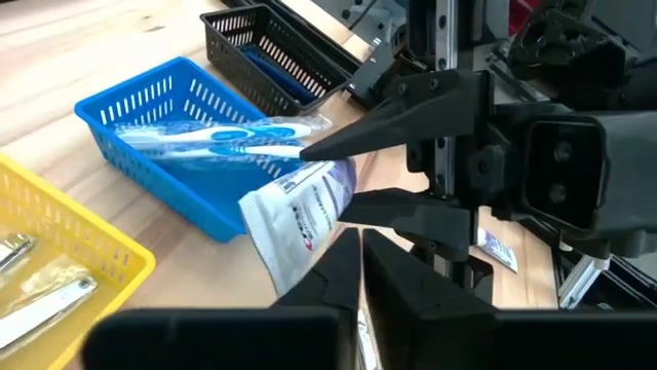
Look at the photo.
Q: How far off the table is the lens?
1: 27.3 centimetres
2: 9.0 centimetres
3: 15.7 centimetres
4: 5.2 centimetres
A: 1
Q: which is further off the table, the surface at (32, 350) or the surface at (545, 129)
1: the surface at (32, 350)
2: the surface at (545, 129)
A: 2
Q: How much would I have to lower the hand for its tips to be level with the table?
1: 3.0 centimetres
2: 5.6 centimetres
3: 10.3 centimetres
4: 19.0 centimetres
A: 4
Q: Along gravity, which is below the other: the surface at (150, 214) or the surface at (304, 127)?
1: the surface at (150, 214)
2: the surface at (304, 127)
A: 1
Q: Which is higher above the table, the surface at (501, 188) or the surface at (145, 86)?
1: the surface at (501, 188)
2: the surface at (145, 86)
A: 1
